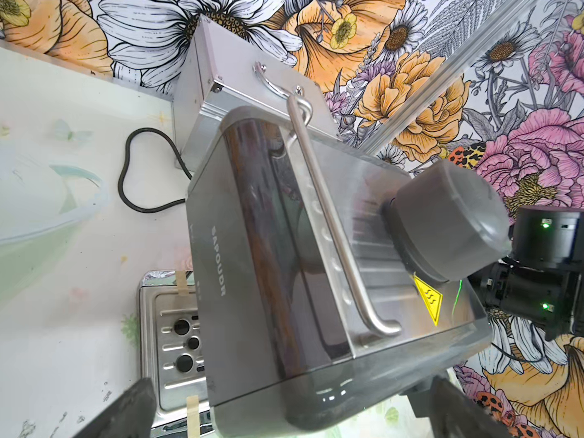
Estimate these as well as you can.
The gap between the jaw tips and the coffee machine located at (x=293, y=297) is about 38 mm.
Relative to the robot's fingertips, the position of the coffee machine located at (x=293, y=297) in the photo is higher.
